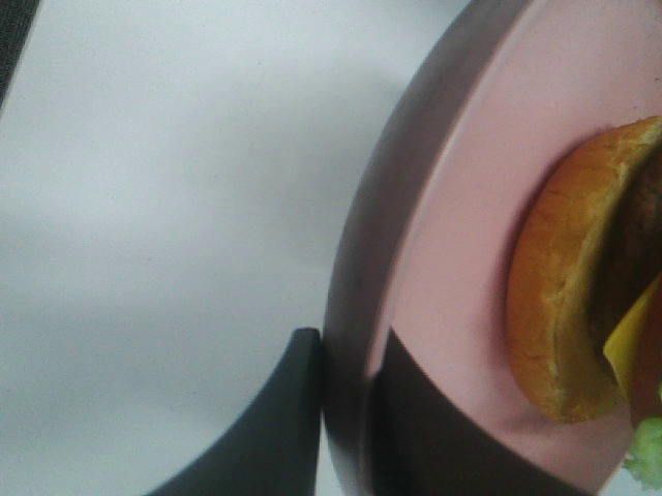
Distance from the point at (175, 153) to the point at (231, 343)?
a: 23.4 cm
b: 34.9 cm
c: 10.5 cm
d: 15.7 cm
c

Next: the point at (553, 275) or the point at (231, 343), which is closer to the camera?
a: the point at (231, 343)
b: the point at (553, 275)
b

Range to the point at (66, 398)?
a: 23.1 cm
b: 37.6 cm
a

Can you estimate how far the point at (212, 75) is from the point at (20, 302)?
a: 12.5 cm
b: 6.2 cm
a

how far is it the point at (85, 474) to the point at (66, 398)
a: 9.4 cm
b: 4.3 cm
b

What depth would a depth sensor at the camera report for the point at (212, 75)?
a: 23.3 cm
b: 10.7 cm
a

